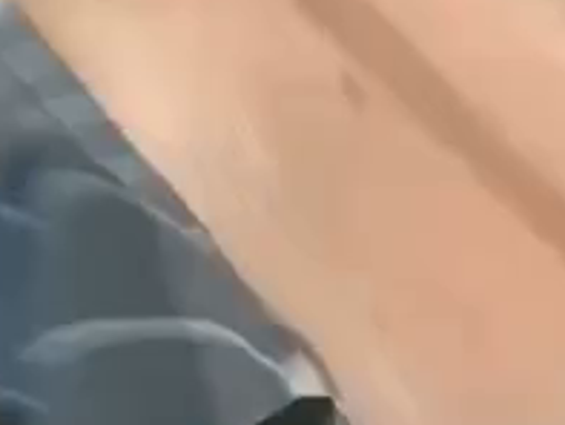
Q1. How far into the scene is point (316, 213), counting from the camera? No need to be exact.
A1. 22 cm or so.

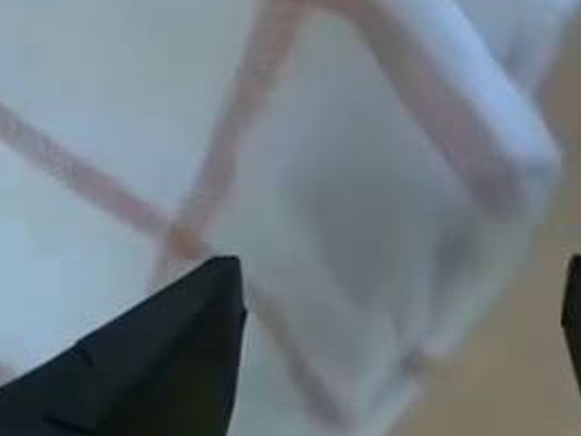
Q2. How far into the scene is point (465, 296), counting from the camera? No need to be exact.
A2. 13 cm or so.

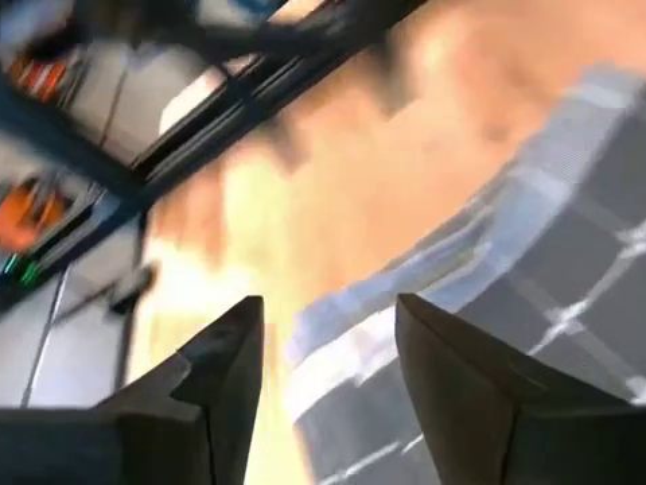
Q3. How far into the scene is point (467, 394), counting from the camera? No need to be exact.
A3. 7 cm or so.

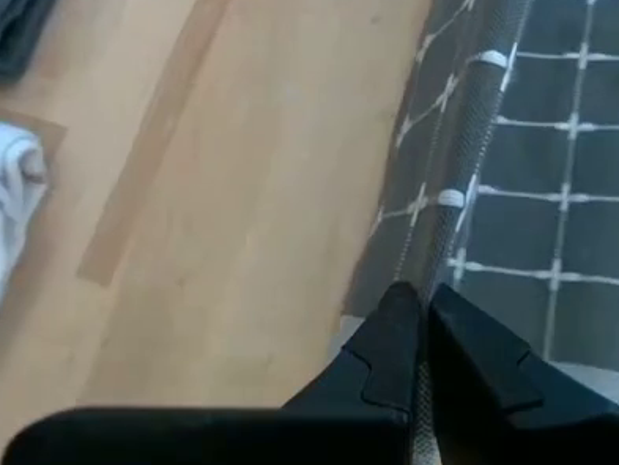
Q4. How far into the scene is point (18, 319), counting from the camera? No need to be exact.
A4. 21 cm or so.

